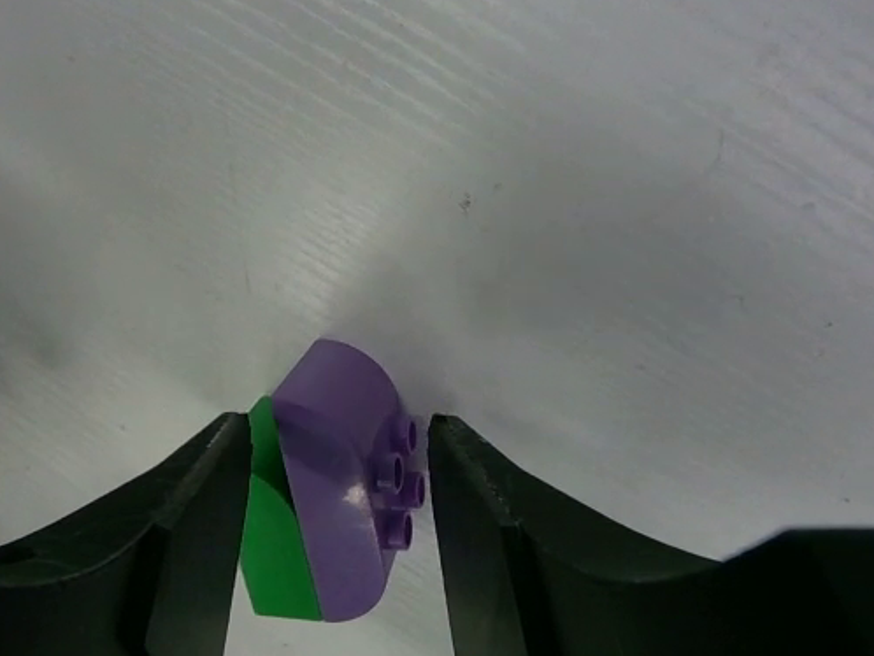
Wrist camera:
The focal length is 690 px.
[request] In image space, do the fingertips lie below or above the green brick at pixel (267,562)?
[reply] above
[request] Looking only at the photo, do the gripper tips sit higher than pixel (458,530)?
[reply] yes
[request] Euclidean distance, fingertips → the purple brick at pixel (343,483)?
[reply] 1.2 cm
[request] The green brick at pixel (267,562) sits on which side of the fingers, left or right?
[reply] left
